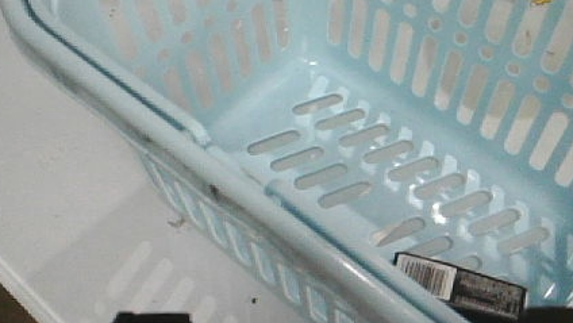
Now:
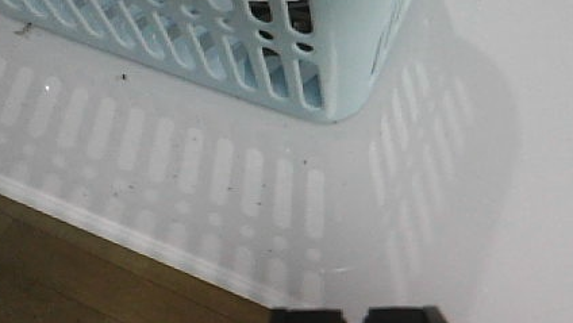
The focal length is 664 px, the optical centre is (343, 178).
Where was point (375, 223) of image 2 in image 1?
out of view
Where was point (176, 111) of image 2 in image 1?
out of view
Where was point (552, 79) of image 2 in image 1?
out of view
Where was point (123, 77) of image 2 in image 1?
[253, 301]
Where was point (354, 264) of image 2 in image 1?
out of view
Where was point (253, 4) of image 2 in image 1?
hidden
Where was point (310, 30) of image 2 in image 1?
out of view
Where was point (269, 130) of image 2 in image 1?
out of view
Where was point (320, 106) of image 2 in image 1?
out of view
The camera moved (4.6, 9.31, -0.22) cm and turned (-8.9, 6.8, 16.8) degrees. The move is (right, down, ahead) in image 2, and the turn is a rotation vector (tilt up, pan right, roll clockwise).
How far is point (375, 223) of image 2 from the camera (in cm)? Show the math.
In image 1: out of view, so can't triangulate
Estimated depth ≈ 37.1 cm
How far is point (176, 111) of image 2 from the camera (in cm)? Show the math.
In image 1: out of view, so can't triangulate
Estimated depth ≈ 40.1 cm
